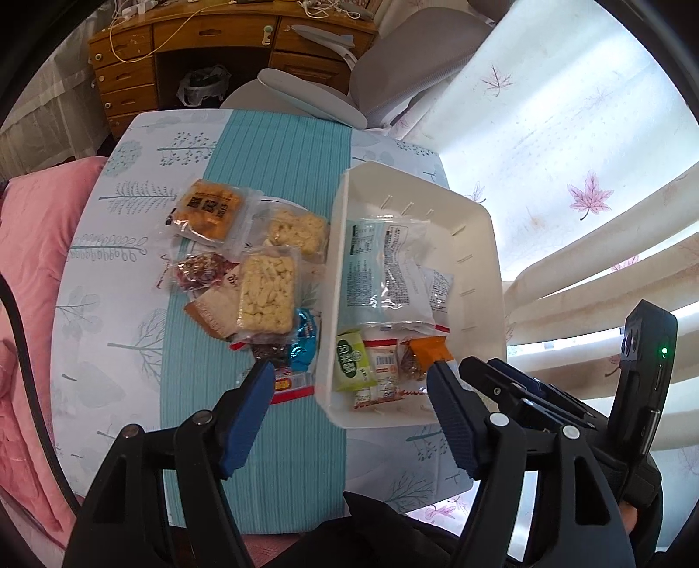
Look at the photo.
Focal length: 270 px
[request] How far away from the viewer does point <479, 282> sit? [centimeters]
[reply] Approx. 38.6 centimeters
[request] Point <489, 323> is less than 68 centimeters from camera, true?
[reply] Yes
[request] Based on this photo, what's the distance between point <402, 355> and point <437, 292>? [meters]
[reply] Approx. 0.094 meters
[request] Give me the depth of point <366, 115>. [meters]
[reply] Approx. 0.508 meters
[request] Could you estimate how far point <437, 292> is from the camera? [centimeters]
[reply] Approx. 33.6 centimeters
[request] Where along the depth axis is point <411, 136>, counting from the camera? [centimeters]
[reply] Approx. 49.1 centimeters
